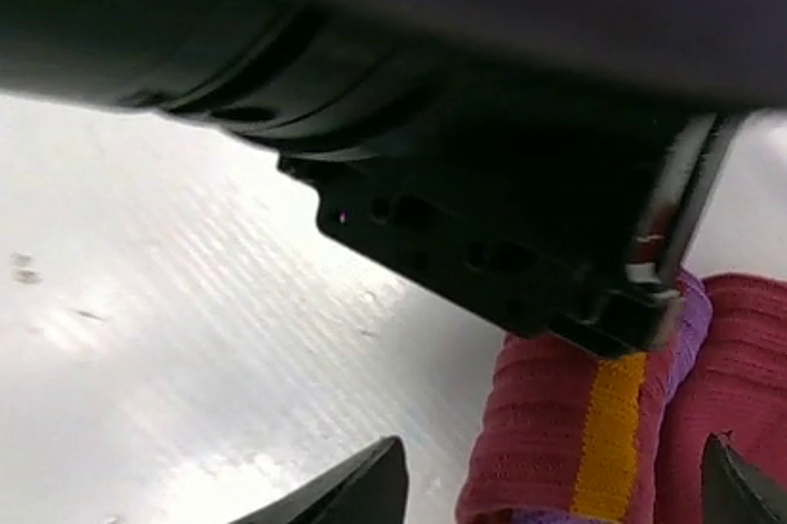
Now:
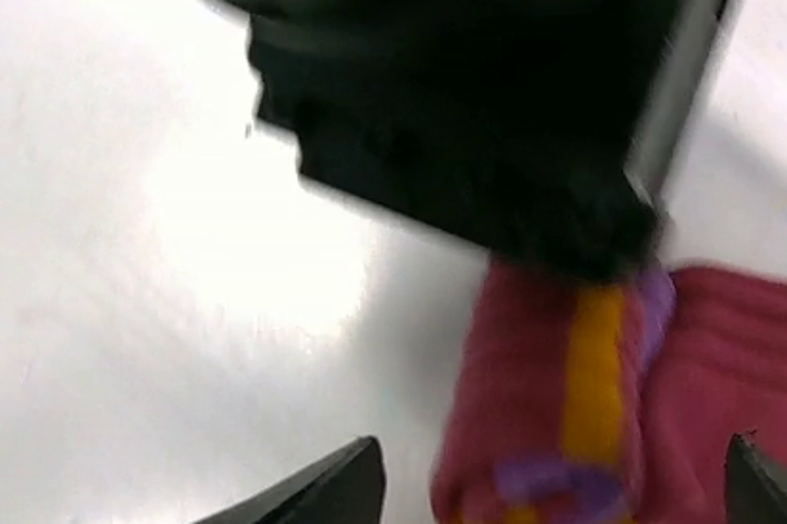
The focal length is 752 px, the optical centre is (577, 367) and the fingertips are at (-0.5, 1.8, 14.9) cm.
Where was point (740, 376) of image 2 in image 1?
[772, 389]
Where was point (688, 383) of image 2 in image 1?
[719, 399]
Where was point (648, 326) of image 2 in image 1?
[678, 354]
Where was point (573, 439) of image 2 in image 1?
[586, 496]
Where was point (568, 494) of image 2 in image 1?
out of view
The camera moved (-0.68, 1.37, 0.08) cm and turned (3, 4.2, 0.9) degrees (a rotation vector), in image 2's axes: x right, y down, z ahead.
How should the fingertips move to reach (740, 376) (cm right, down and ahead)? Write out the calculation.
In image 1: (772, 389)
Lens distortion: small
Corrected for the turn = (772, 389) rotated by (-3, -4.2, -0.9) degrees = (715, 425)
Parallax in y = 425 − 376 = 49 px
Pixels from centre = 425 − 367 = 58 px
Depth = (focal length × move down − pixels from centre × move ahead) ÷ parallax = (752 × 1.37 − 58 × 0.08) ÷ 49 = (1030.24 − 4.64) ÷ 49 = 1025.6 ÷ 49 = 20.9 cm
Right of the camera = (x − centre x) × depth ÷ focal length = (740 − 577) × 20.9 ÷ 752 = 4.5 cm
Down from the camera = (y − centre y) × depth ÷ focal length = (376 − 367) × 20.9 ÷ 752 = 0.3 cm
From the fingertips = (right, down, depth) − fingertips = (4.5, 0.3, 20.9) − (-0.5, 1.8, 14.9) = (5.0, -1.5, 6.0) cm
If I closed now, would that point be between the fingertips? no
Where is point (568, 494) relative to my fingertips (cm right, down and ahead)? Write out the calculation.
In image 1: out of view, so can't triangulate
Depth ≈ 16.6 cm
Right of the camera = (x − centre x) × depth ÷ focal length = (568 − 577) × 16.6 ÷ 752 = -0.2 cm
Down from the camera = (y − centre y) × depth ÷ focal length = (494 − 367) × 16.6 ÷ 752 = 2.8 cm
From the fingertips = (right, down, depth) − fingertips = (-0.2, 2.8, 16.6) − (-0.5, 1.8, 14.9) = (0.3, 1.0, 1.7) cm
If I closed now, would that point be between the fingertips? no
